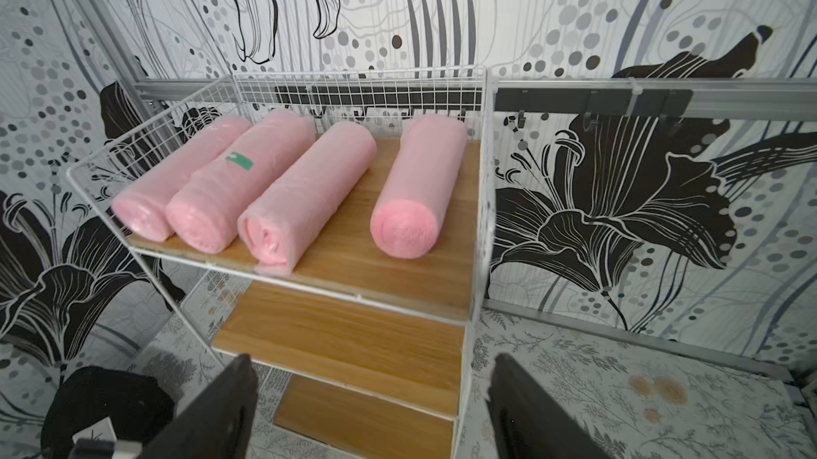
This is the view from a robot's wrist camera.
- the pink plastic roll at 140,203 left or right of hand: left
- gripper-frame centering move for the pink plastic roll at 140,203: left by 18 cm; down by 2 cm
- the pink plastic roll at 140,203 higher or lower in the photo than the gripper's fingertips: higher
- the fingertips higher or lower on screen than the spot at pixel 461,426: higher
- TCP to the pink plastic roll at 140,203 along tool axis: 14 cm
